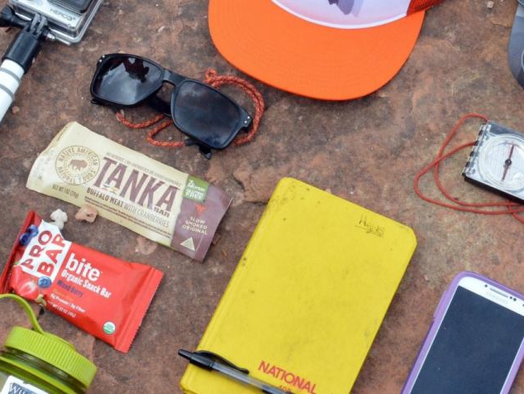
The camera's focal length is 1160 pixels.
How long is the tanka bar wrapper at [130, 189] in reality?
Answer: 162 mm.
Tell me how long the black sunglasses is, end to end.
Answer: 138 mm.
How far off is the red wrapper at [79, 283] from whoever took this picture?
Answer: 975 mm.
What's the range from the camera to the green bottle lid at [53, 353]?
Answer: 888 mm.
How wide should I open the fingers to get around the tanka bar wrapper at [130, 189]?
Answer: 60 mm.
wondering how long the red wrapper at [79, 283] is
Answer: 123 mm.
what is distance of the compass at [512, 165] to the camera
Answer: 996 mm.
